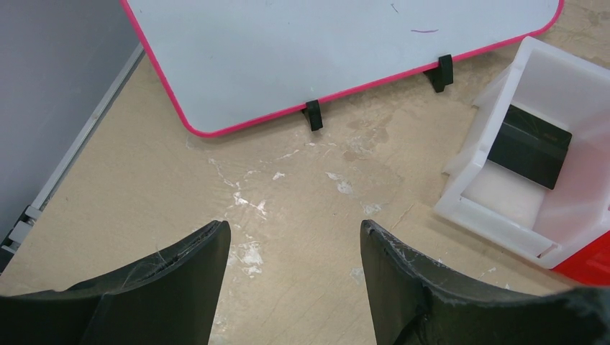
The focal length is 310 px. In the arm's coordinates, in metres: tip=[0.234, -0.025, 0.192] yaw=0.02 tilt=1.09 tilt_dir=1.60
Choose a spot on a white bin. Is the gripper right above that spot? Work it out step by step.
White bin: at (543, 222)
Going straight down, the gripper lands at: (302, 244)
Offset right in the picture ~ 0.243 m
Offset up in the picture ~ 0.021 m
Picture right, in the arm's axes = (cos(yaw), sin(yaw)) = (cos(0.02), sin(0.02)) = (1.000, 0.020)
Picture up, in the arm's axes = (-sin(yaw), cos(yaw)) = (-0.020, 1.000)
Move = offset right * picture right + offset up * picture up = 0.243 * (1.000, 0.020) + 0.021 * (-0.020, 1.000) = (0.243, 0.026) m
New position = tip + move = (0.234, -0.025) + (0.243, 0.026) = (0.477, 0.001) m
Distance to move = sqrt(0.243**2 + 0.026**2) = 0.244 m
Lined up (within 0.02 m)? 0.244 >= 0.02, so no
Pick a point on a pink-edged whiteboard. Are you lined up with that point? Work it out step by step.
Pink-edged whiteboard: at (252, 57)
Going straight down, the gripper lands at: (302, 244)
Offset right in the picture ~ -0.048 m
Offset up in the picture ~ 0.172 m
Picture right, in the arm's axes = (cos(yaw), sin(yaw)) = (cos(0.02), sin(0.02)) = (1.000, 0.020)
Picture up, in the arm's axes = (-sin(yaw), cos(yaw)) = (-0.020, 1.000)
Move = offset right * picture right + offset up * picture up = -0.048 * (1.000, 0.020) + 0.172 * (-0.020, 1.000) = (-0.051, 0.171) m
New position = tip + move = (0.234, -0.025) + (-0.051, 0.171) = (0.183, 0.146) m
Distance to move = sqrt((-0.051)**2 + 0.171**2) = 0.178 m
Lined up (within 0.02 m)? 0.178 >= 0.02, so no
